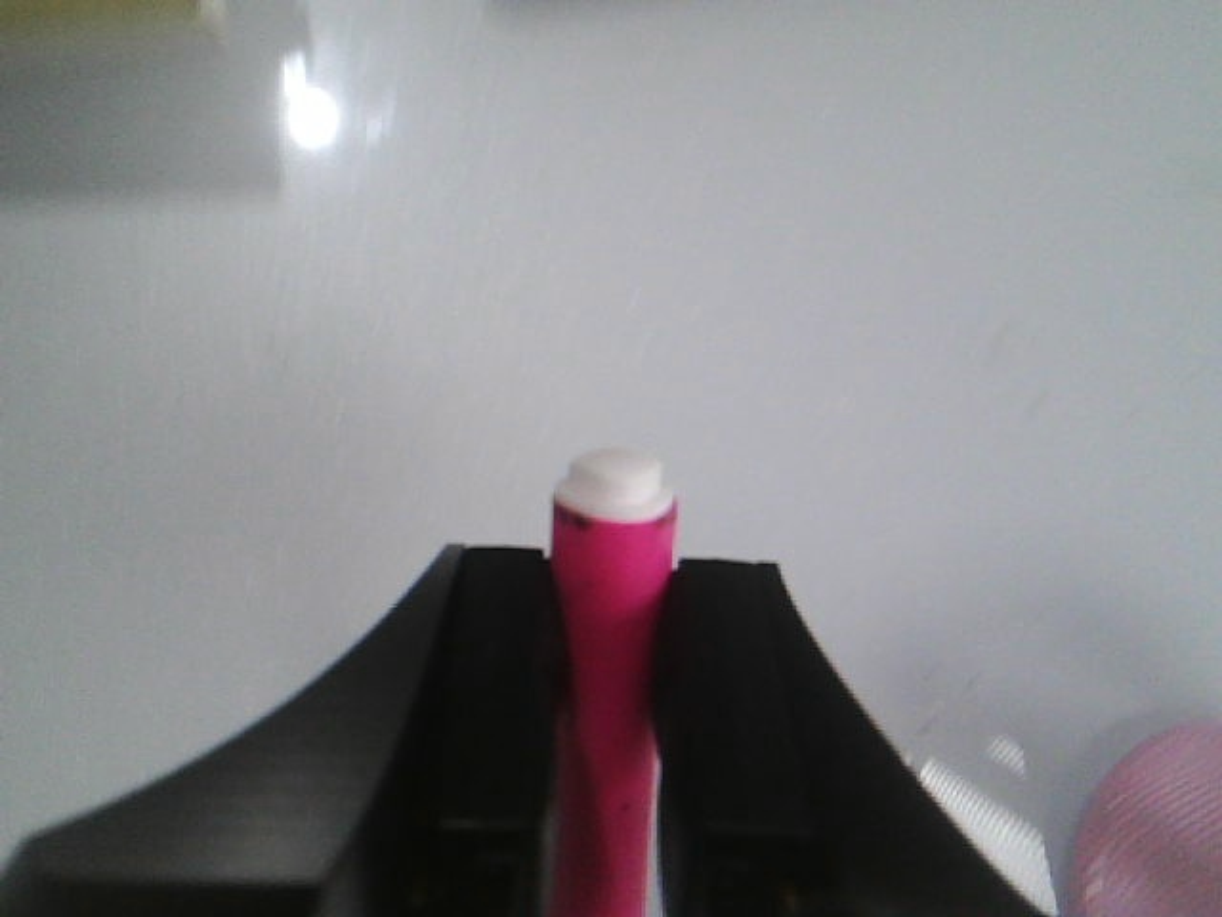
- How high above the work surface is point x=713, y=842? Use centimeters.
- Approx. 16.5 cm
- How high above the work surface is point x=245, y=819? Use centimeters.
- Approx. 16.7 cm
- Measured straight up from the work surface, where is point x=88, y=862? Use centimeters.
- Approx. 17.2 cm
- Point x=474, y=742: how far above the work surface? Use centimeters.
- Approx. 15.4 cm
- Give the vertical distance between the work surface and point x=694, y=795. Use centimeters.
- Approx. 16.2 cm
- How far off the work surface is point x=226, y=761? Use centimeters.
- Approx. 16.0 cm
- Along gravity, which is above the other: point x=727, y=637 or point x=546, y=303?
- Point x=727, y=637
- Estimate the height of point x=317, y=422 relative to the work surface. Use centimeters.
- Approx. 0.0 cm
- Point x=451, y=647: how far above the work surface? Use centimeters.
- Approx. 14.0 cm
